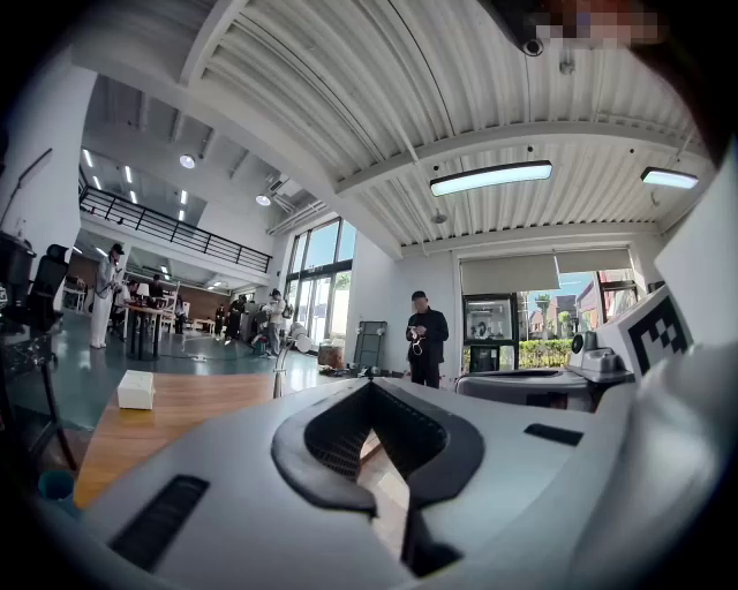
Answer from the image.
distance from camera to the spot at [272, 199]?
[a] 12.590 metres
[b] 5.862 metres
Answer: [b]
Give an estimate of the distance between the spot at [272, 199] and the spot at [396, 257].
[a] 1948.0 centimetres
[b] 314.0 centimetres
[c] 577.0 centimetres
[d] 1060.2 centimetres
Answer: [c]
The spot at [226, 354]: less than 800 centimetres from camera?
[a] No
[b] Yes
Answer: [b]
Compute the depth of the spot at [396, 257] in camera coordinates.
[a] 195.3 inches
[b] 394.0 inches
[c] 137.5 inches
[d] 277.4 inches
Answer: [c]
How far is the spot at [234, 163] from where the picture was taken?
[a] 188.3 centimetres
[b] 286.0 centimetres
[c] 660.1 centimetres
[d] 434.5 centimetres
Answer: [d]
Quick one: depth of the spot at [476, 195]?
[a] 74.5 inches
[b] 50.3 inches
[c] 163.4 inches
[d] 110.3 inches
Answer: [a]
